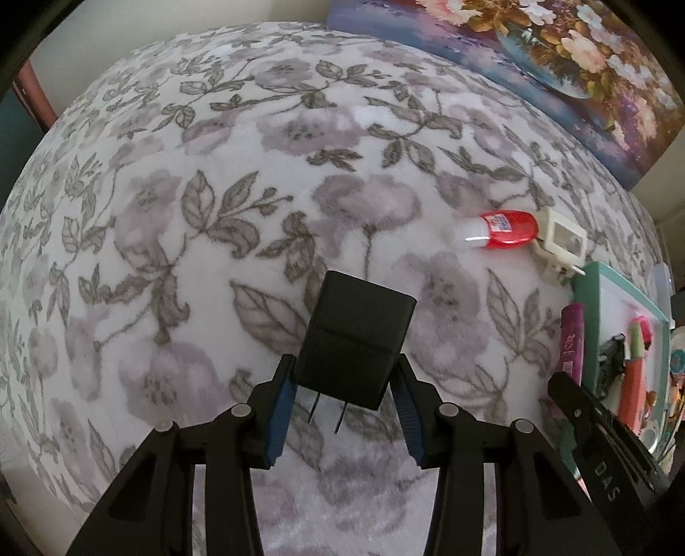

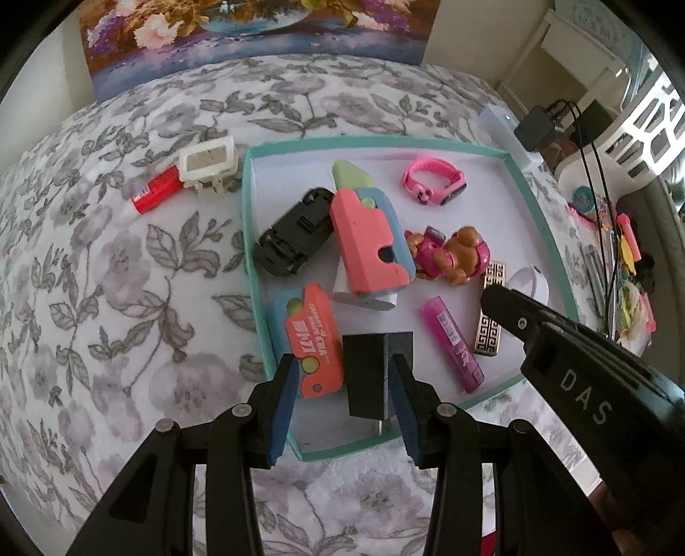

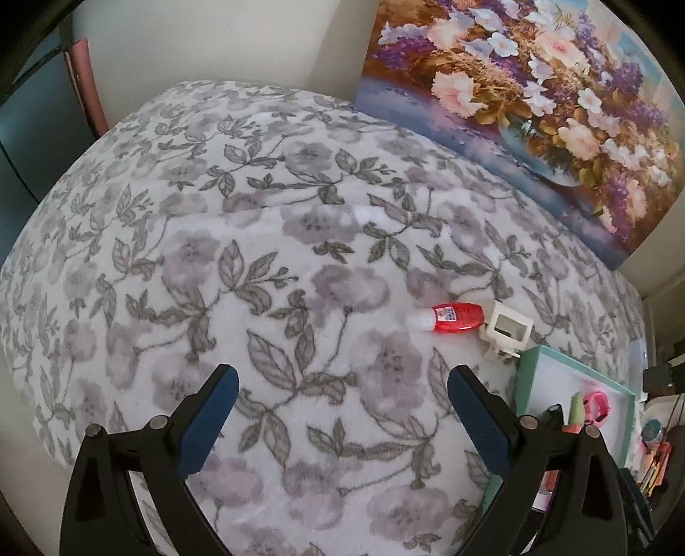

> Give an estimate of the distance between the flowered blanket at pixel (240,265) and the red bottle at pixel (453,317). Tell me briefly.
They're about 19.5 cm apart.
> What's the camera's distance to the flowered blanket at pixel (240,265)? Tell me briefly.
Maybe 22.7 cm.
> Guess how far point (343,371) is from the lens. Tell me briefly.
About 20.1 cm.
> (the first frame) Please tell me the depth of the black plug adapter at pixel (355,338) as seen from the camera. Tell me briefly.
Looks like 10.4 cm.
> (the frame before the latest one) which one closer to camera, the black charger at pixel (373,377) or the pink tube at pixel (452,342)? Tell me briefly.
The black charger, it seems.
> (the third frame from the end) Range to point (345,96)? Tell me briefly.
Depth: 18.2 cm.
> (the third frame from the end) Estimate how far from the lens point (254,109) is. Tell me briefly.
It's roughly 17.1 cm from the lens.
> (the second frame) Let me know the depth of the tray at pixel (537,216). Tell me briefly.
Close to 22.5 cm.
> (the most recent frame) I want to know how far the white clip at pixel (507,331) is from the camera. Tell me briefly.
Around 20.6 cm.
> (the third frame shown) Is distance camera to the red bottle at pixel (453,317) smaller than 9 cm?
Nope.
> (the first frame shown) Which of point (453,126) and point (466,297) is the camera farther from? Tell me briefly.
It would be point (453,126).
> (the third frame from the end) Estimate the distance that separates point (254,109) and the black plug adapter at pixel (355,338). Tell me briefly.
That's roughly 20.0 cm.
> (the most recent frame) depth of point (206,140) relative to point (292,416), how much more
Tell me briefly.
The gap is 12.0 cm.
